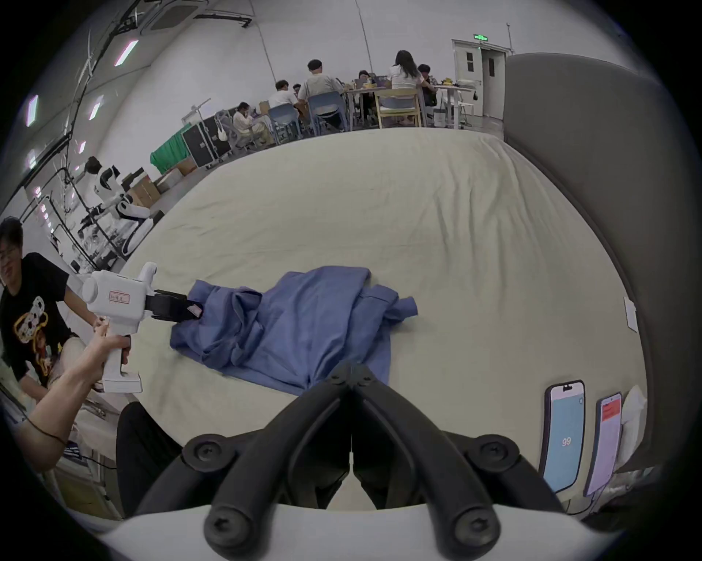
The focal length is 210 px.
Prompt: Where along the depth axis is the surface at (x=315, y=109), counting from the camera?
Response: From the viewpoint of this photo, the surface at (x=315, y=109) is 220.2 cm away.

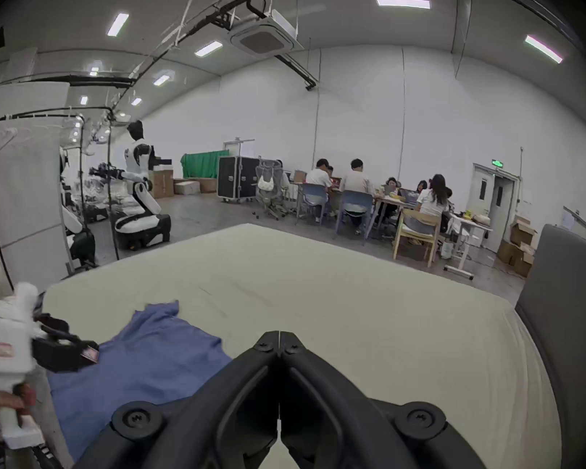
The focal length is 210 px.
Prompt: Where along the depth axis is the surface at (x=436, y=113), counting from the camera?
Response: From the viewpoint of this photo, the surface at (x=436, y=113) is 408.2 cm away.

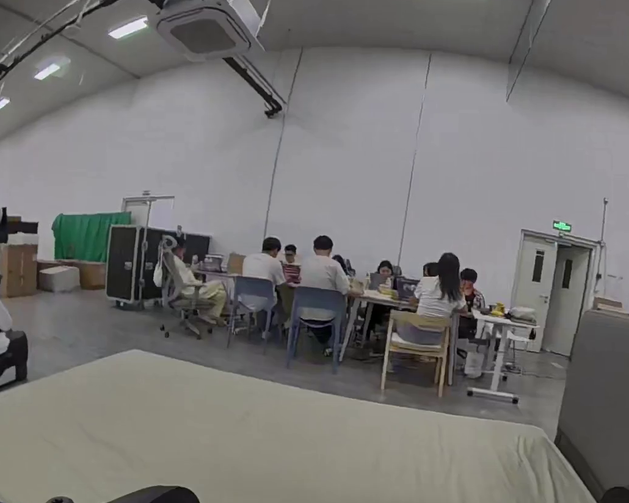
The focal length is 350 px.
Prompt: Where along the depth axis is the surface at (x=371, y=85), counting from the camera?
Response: From the viewpoint of this photo, the surface at (x=371, y=85) is 635.2 cm away.

